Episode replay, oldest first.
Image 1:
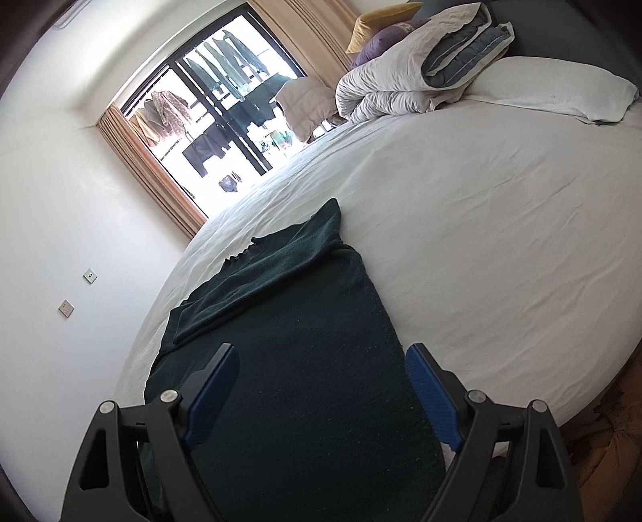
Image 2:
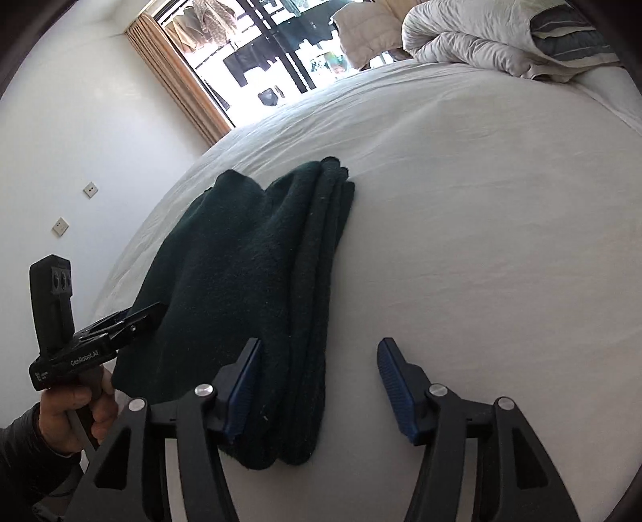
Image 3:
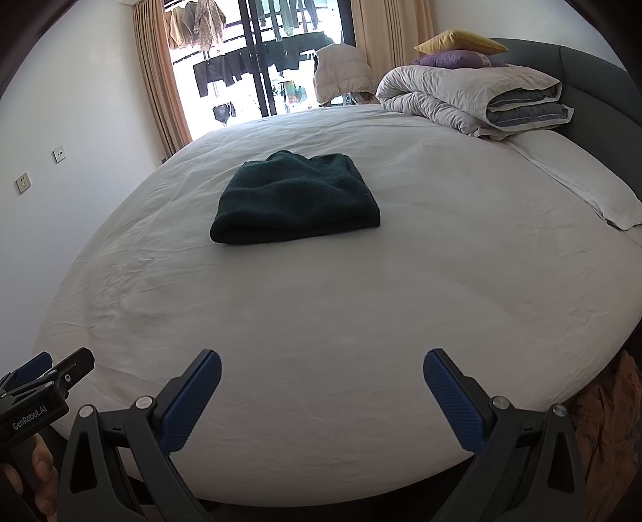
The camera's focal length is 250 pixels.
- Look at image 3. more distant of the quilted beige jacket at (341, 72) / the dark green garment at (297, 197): quilted beige jacket
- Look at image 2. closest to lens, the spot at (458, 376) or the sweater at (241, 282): spot at (458, 376)
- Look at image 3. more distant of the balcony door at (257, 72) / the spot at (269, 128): balcony door at (257, 72)
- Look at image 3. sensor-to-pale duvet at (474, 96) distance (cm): 64
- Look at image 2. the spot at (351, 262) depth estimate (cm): 15
